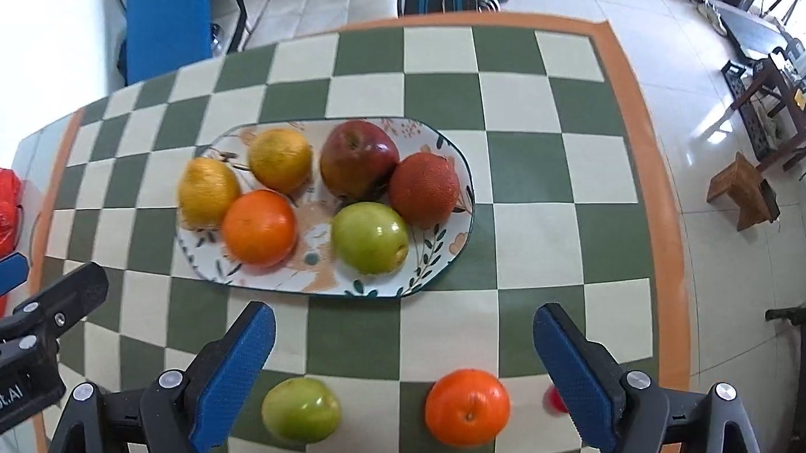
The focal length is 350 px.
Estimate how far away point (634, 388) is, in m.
0.063
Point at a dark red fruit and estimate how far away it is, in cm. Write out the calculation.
Pixel: (424, 180)
Edge pixels: (404, 219), (444, 157)
Size in pixels = √((444 − 404)² + (219 − 157)²) = 74 px
True size ≈ 5.5 cm
Distance = focal length × true size / size in pixels = 350 × 5.5 / 74 = 26.0 cm
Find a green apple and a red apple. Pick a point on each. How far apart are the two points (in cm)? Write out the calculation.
Green apple: at (370, 237), depth ≈ 24.0 cm
Red apple: at (356, 157), depth ≈ 25.5 cm
Offset across the image ≈ 5.8 cm
Depth offset = 25.5 − 24.0 = 1.5 cm
Straight-line distance = √(offset across the image² + depth offset²) = √(5.8² + 1.5²) = 6.0 cm
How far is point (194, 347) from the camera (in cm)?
27.5
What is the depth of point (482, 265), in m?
0.285
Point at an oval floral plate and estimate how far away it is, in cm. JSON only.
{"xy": [269, 278], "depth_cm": 27.2}
